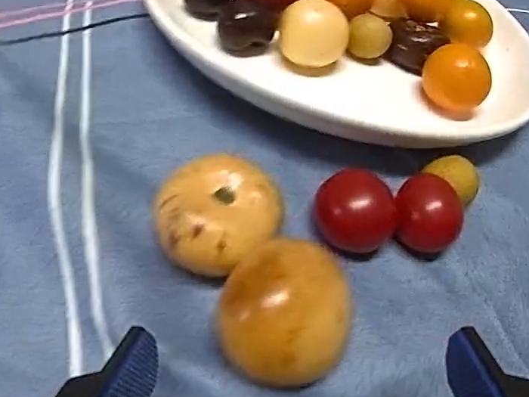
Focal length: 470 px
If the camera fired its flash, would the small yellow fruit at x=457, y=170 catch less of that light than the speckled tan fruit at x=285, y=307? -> Yes.
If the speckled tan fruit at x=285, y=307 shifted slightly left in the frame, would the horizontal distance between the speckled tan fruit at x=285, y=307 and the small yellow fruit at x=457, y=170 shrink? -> No.
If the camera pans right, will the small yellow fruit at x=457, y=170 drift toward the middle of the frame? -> Yes.
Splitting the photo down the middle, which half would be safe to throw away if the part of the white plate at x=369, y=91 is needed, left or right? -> Left.
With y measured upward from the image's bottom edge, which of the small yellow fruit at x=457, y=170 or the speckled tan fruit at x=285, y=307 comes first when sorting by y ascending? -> The speckled tan fruit.
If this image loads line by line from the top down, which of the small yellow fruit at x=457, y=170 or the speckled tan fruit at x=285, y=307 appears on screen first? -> The small yellow fruit.
